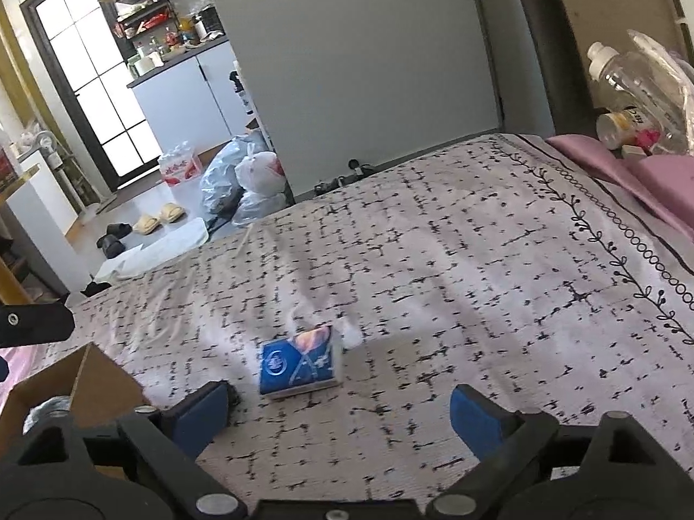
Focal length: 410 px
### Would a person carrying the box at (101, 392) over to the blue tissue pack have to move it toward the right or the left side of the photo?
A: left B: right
B: right

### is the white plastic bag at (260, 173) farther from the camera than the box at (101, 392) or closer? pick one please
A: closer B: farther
B: farther

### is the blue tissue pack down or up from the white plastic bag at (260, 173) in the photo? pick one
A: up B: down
B: down

